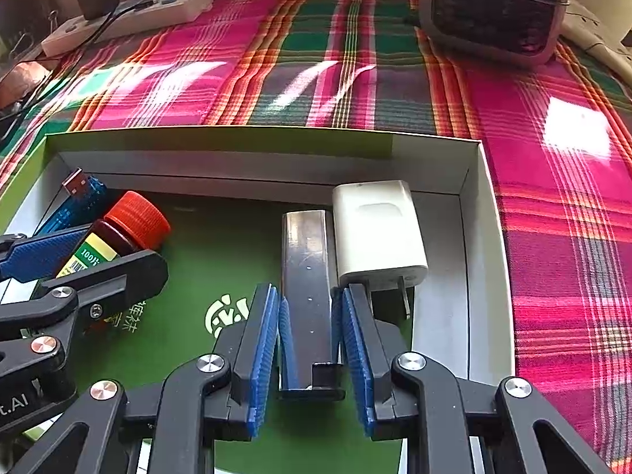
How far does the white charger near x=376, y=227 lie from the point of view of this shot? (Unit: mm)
The camera is 128 millimetres from the white charger near x=376, y=227.
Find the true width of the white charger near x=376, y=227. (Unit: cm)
I'd estimate 3.2 centimetres.
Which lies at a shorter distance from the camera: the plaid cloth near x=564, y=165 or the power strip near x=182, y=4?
Closer: the plaid cloth
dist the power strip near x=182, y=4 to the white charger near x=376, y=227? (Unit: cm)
Around 33.6 centimetres, point to point.
